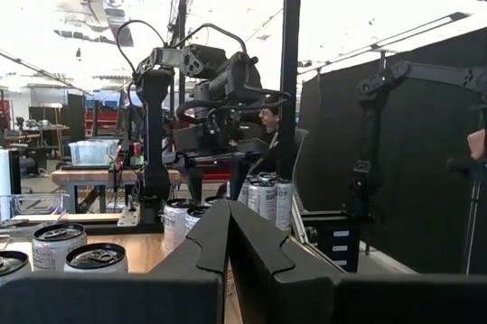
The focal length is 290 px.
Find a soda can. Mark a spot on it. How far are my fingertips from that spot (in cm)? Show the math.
Where the fingertips would meet: at (231, 215), depth ~ 11.0 cm
Soda can: at (98, 257), depth ~ 28.0 cm
Ahead = object depth - fingertip depth = 28.0 - 11.0 = 17.0 cm
Right of the fingertips ~ -11.1 cm
Down from the fingertips ~ 7.1 cm
Straight-line distance = sqrt(ahead**2 + right**2 + down**2) = sqrt(17.0**2 + (-11.1)**2 + 7.1**2) = 21.5 cm
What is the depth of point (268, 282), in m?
0.062
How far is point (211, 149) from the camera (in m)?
0.492
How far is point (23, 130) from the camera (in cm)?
471.2
